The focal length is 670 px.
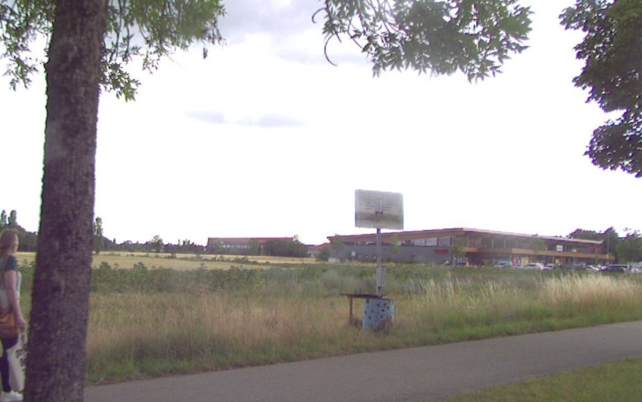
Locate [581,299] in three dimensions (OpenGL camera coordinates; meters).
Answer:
(6.77, -2.58, -19.58)

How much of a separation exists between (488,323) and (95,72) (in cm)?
1317

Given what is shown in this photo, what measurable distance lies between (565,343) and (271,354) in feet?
20.2

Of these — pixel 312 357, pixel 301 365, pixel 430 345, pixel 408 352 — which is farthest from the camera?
pixel 430 345

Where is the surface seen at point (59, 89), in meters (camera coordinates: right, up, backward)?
(-1.08, 0.45, -2.69)

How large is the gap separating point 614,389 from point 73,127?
24.0 feet

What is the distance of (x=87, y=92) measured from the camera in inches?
108

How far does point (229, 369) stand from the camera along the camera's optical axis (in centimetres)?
877

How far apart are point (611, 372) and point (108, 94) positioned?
852 cm

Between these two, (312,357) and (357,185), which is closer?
(312,357)

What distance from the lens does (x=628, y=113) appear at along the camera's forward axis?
12.2 metres

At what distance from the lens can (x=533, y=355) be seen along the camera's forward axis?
11399mm

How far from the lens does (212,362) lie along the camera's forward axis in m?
8.97

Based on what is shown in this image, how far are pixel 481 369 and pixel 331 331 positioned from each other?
2775 millimetres

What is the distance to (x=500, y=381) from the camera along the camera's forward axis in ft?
28.5

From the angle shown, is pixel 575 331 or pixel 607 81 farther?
pixel 575 331

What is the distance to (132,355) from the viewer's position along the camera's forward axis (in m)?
8.38

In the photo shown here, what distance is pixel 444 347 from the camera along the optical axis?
12.0m

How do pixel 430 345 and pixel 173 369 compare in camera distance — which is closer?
pixel 173 369

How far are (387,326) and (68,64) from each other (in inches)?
413

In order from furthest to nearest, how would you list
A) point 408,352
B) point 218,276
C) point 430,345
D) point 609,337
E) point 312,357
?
1. point 218,276
2. point 609,337
3. point 430,345
4. point 408,352
5. point 312,357

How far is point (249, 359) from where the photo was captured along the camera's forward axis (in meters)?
9.39

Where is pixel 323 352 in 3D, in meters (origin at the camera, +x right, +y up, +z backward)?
(0.02, -2.27, -10.58)
